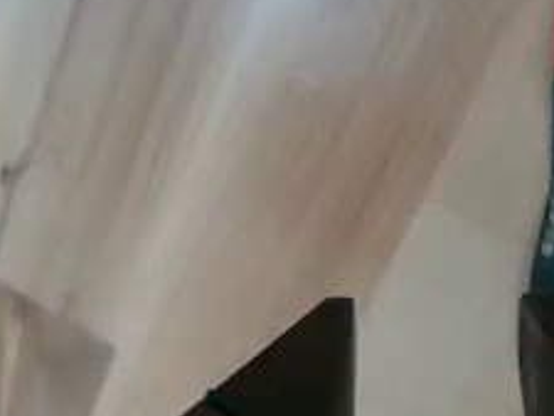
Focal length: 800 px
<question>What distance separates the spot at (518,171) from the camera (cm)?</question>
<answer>Close to 13.9 centimetres.</answer>
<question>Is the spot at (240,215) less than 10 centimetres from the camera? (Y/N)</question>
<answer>N.</answer>
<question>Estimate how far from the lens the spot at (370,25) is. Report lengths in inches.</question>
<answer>It's roughly 5.5 inches from the lens.</answer>
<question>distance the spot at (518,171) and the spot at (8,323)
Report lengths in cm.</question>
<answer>11.3 centimetres or so.</answer>
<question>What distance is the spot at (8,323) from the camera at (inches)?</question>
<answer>Estimated at 7.1 inches.</answer>
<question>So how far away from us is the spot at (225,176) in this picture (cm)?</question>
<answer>I'd say 15.6 centimetres.</answer>
